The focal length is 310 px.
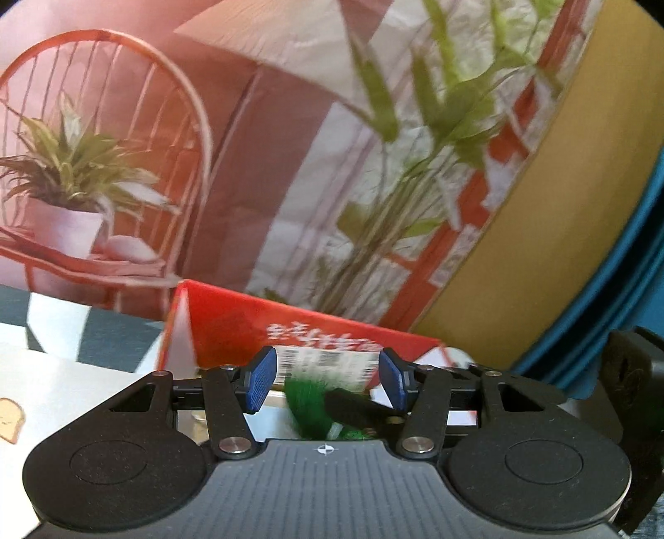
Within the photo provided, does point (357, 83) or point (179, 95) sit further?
point (357, 83)

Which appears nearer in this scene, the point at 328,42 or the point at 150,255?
the point at 328,42

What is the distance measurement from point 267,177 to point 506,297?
0.549 metres

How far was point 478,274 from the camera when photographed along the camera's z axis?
60.9 cm

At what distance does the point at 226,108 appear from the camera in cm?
32.5

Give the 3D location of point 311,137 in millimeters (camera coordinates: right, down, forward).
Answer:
(-20, -189, 381)

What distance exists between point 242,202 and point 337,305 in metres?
0.276

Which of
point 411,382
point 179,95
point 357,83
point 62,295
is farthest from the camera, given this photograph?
point 62,295

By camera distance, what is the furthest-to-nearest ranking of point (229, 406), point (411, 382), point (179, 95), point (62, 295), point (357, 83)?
point (62, 295), point (357, 83), point (179, 95), point (411, 382), point (229, 406)

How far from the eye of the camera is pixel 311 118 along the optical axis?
1.191 ft

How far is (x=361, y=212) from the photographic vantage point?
1.569 feet

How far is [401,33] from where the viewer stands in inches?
11.99

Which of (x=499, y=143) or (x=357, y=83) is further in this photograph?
(x=499, y=143)

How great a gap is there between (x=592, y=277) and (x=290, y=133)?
673mm

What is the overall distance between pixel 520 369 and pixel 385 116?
63.0cm

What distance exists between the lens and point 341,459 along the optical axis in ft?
0.182

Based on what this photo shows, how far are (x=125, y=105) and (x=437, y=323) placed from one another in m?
0.719

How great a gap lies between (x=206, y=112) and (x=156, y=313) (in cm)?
35.3

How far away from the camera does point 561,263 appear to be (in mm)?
530

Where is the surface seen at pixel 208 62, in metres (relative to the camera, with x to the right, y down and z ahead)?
(-0.138, -0.255, 0.279)

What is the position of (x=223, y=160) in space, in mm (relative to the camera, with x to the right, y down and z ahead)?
(-133, -155, 369)

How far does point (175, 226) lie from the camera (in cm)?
41.0

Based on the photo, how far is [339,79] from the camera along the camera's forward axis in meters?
0.336
